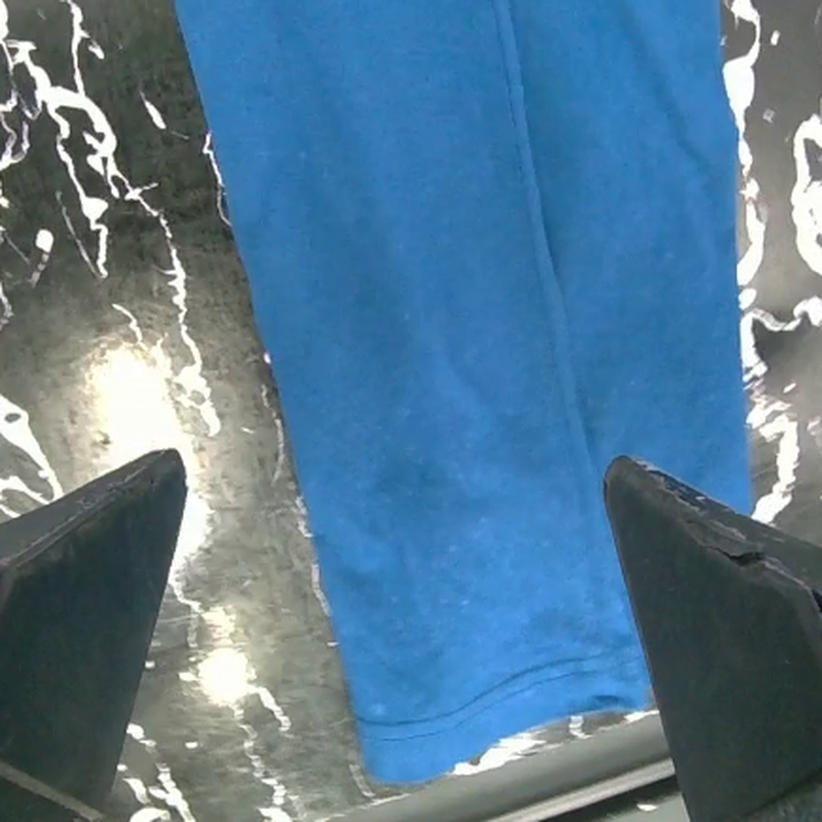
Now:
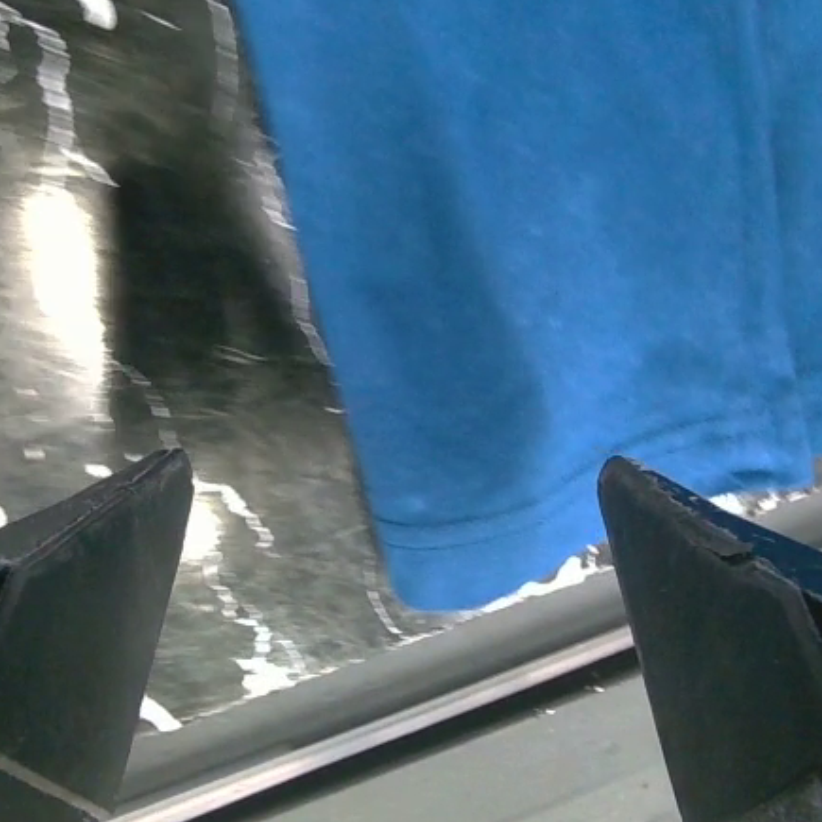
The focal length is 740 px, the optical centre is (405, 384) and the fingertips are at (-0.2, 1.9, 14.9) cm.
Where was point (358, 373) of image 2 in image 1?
[346, 626]
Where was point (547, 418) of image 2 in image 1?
[463, 660]
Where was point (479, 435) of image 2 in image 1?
[419, 668]
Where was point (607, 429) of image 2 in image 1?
[506, 665]
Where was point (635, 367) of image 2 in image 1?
[524, 624]
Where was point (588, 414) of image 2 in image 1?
[491, 656]
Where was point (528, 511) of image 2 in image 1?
[451, 718]
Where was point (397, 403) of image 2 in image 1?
[370, 646]
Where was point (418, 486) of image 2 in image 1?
[381, 698]
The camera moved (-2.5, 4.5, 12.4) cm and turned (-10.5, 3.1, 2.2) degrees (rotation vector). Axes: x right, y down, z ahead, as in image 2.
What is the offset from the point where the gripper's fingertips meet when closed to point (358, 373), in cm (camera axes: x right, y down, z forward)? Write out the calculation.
In image 1: (346, 626)
Lens distortion: small
Without the rotation = (346, 626) rotated by (10.5, -3.1, -2.2) degrees = (315, 486)
Parallax in y = 486 - 373 = 113 px
Pixels from centre = 486 - 384 = 102 px
Depth = (focal length · move down - pixels from centre · move ahead) / parallax = (740 · 4.5 - 102 · 12.4) / 113 = (3330 - 1264.8) / 113 = 2065.2 / 113 = 18.3 cm
Right of the camera = (x - centre x) · depth / focal length = (358 - 405) · 18.3 / 740 = -1.2 cm
Down from the camera = (y - centre y) · depth / focal length = (373 - 384) · 18.3 / 740 = -0.3 cm
From the fingertips = (right, down, depth) - fingertips = (-1.2, -0.3, 18.3) - (-0.2, 1.9, 14.9) = (-1.0, -2.2, 3.4) cm
Would closing now pinch that exact spot? no
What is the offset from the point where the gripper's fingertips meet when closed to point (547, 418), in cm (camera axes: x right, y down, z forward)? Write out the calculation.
In image 1: (463, 660)
Lens distortion: small
Without the rotation = (463, 660) rotated by (10.5, -3.1, -2.2) degrees = (428, 512)
Parallax in x = 428 - 547 = -119 px
Pixels from centre = 428 - 405 = 23 px
Depth = (focal length · move right - pixels from centre · move ahead) / parallax = (740 · (-2.5) - 23 · 12.4) / (-119) = (-1850 - 285.2) / (-119) = -2135.2 / (-119) = 17.9 cm
Right of the camera = (x - centre x) · depth / focal length = (547 - 405) · 17.9 / 740 = 3.4 cm
Down from the camera = (y - centre y) · depth / focal length = (418 - 384) · 17.9 / 740 = 0.8 cm
From the fingertips = (right, down, depth) - fingertips = (3.4, 0.8, 17.9) - (-0.2, 1.9, 14.9) = (3.6, -1.1, 3.0) cm
Would closing now pinch that exact spot? no
